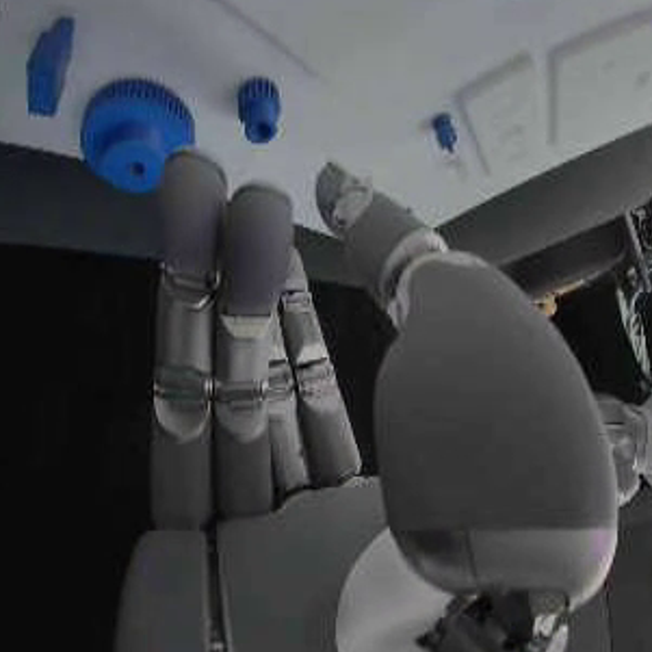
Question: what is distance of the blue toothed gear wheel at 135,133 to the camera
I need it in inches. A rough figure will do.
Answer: 4 inches

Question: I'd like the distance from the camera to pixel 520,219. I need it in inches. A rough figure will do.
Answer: 14 inches

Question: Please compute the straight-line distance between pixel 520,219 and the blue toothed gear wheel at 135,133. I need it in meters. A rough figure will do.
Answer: 0.45 meters

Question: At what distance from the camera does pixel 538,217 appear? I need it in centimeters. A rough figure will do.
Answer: 36 centimeters

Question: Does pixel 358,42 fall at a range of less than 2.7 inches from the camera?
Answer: no

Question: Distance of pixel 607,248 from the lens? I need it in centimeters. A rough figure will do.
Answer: 85 centimeters

